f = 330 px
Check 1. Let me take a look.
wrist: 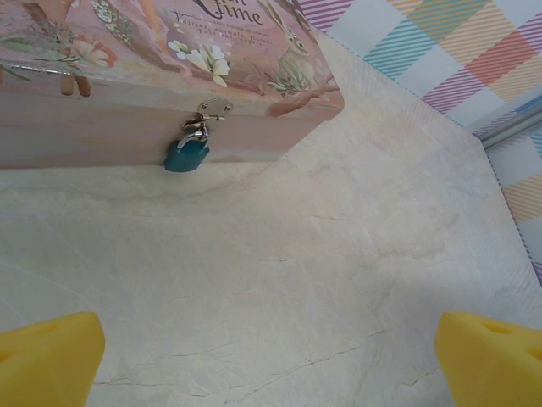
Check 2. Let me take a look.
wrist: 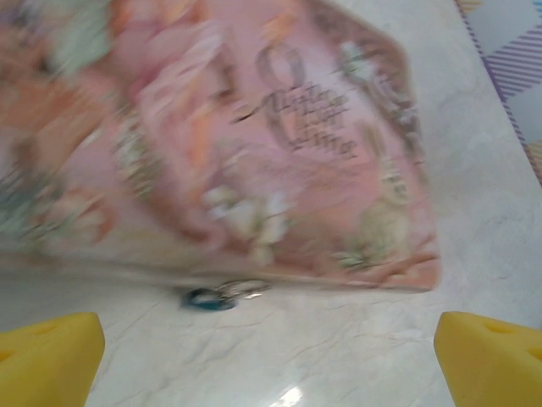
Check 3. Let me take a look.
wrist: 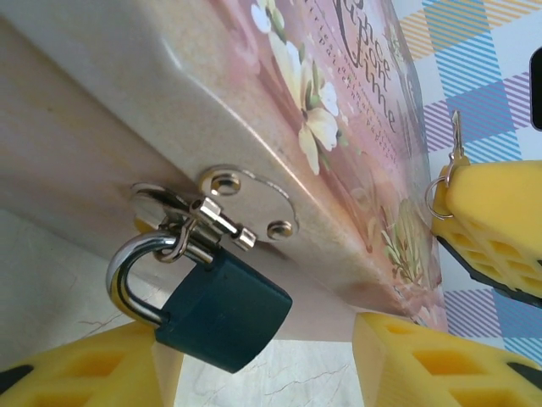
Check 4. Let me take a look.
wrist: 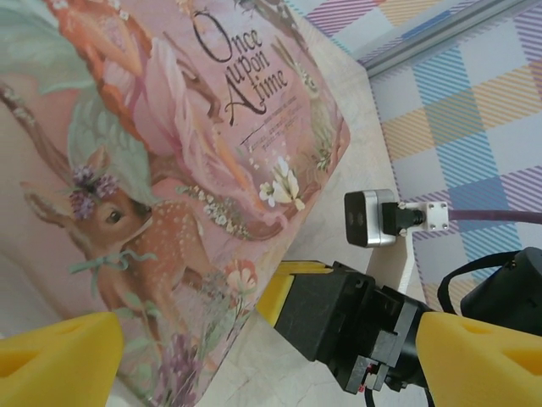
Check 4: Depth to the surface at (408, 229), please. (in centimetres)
Roughly 23.1 cm
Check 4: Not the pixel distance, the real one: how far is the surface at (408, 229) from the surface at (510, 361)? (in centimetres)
Roughly 17.5 cm
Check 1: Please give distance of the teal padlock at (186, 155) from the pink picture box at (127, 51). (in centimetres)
Roughly 7.4 cm
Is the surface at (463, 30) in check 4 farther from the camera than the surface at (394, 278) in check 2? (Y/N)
Y
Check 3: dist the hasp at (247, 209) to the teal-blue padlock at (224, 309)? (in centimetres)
Roughly 2.4 cm
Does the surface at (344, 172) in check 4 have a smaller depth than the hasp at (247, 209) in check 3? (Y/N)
N
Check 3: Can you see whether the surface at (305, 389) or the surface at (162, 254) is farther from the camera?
The surface at (305, 389)
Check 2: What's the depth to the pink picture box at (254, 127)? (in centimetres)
Roughly 14.9 cm
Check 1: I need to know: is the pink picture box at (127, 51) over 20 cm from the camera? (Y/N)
N
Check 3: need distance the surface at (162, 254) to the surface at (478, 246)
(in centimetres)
Roughly 11.8 cm
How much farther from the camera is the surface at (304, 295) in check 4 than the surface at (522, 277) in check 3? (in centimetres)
8.3 cm
